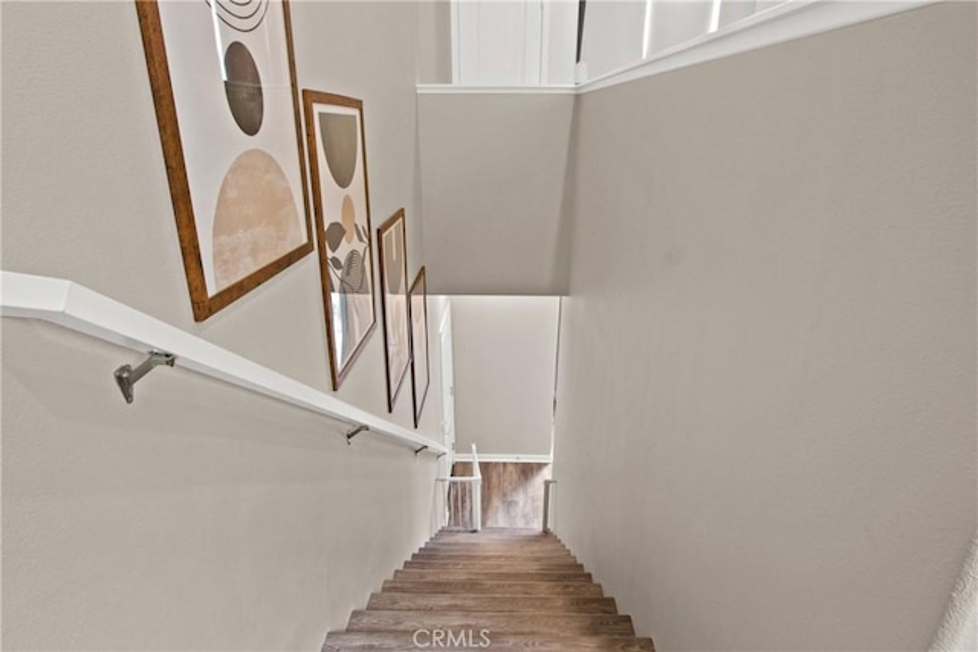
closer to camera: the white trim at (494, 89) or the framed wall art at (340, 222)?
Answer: The framed wall art
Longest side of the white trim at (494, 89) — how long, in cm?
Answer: 83.6 cm
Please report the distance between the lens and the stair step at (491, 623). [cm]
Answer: 220.6 cm
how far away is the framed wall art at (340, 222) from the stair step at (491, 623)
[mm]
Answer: 1391 mm
